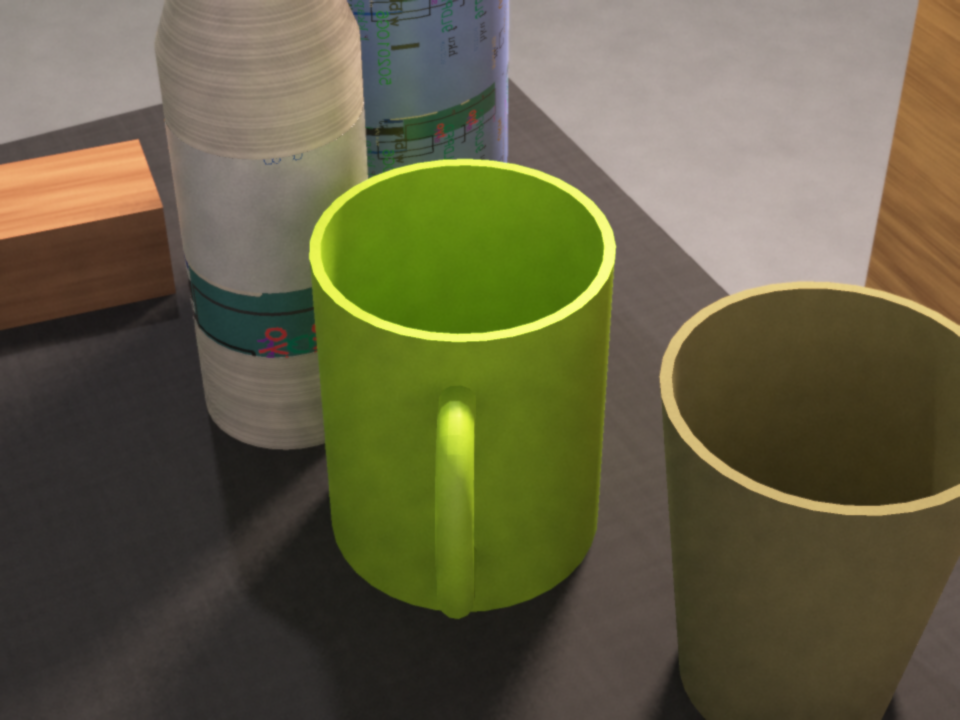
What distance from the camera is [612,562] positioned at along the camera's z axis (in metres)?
0.512

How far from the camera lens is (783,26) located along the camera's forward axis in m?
2.123

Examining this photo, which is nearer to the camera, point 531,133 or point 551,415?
point 551,415

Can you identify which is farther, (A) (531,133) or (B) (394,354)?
(A) (531,133)

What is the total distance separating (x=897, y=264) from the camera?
100.8 cm

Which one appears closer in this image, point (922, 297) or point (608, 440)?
point (608, 440)

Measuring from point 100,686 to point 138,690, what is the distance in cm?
1.1

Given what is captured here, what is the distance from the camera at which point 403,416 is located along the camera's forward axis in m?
0.449

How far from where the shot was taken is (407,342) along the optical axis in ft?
1.415

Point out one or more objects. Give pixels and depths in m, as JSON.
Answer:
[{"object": "mug", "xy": [491, 385], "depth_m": 0.439}]

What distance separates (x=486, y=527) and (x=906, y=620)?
121 millimetres

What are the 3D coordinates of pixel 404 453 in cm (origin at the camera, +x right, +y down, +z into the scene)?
(-2.1, 2.6, 45.8)

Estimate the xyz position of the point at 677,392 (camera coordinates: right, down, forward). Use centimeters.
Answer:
(5.1, 0.8, 42.6)

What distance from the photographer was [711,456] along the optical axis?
39.1cm

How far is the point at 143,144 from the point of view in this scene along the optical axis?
0.692 meters

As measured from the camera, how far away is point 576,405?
0.461 meters

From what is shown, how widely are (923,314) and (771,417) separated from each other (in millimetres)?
54

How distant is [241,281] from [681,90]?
156.0 cm
